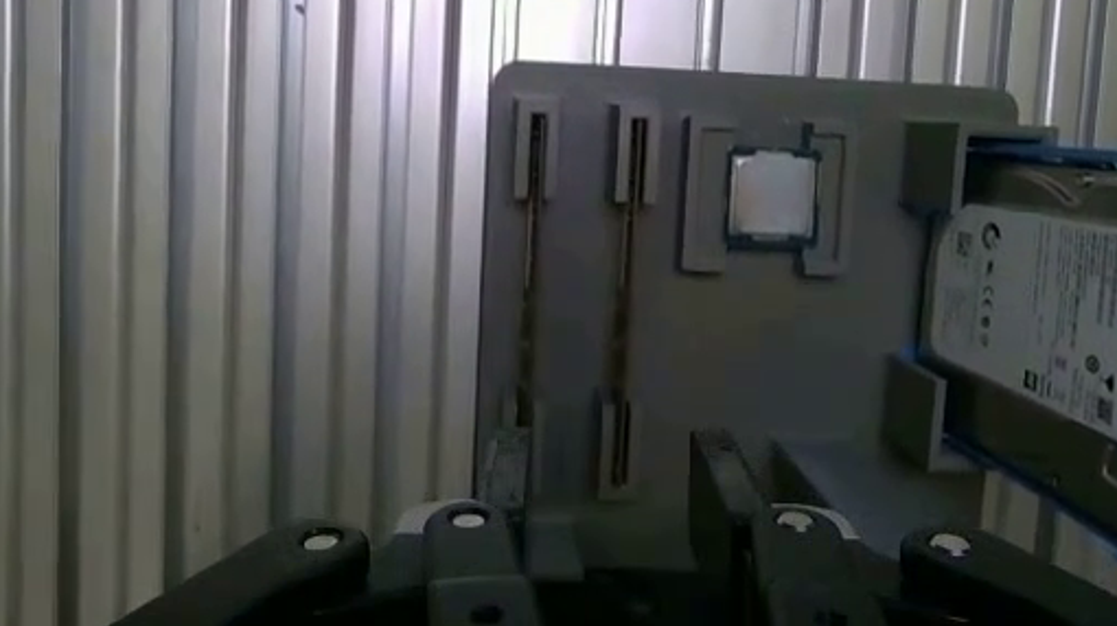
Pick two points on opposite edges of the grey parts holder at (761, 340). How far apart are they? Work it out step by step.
Actual size ≈ 17.1 cm
Opposite edges: (482, 283), (919, 311)
Apparent size = sqrt((919 - 482)^2 + (311 - 283)^2) = 438 px
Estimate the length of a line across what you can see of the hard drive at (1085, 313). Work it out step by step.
Actual size ≈ 10.5 cm
Opposite edges: (1085, 152), (1085, 515)
Apparent size = 515 - 152 = 363 px
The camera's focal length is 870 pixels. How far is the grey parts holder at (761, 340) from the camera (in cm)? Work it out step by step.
Depth = focal length * actual size / apparent size = 870 * 17.1 / 438 = 34.0 cm
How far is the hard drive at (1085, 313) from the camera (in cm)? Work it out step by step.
Depth = focal length * actual size / apparent size = 870 * 10.5 / 363 = 25.2 cm
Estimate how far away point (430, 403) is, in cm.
33.7
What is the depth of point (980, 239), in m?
0.30
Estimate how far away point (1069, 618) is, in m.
0.09
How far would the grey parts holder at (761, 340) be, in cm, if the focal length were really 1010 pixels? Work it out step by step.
Depth = focal length * actual size / apparent size = 1010 * 17.1 / 438 = 39.4 cm
